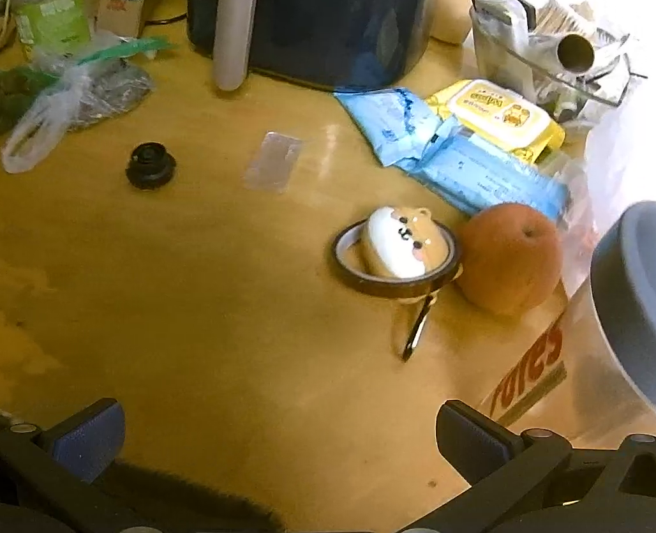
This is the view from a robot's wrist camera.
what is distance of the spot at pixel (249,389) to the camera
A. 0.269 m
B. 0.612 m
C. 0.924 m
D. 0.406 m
A. 0.269 m
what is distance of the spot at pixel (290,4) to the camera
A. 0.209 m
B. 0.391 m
B. 0.391 m
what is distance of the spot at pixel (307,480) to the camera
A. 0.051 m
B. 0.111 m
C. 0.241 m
C. 0.241 m
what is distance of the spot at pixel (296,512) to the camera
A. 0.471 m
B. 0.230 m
B. 0.230 m
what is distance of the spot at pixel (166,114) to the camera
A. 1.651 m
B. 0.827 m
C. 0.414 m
C. 0.414 m
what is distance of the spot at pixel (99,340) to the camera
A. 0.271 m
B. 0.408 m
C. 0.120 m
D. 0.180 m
A. 0.271 m
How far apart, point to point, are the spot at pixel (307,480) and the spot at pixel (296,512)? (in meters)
0.019 m
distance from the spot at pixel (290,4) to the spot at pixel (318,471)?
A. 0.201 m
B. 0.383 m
B. 0.383 m
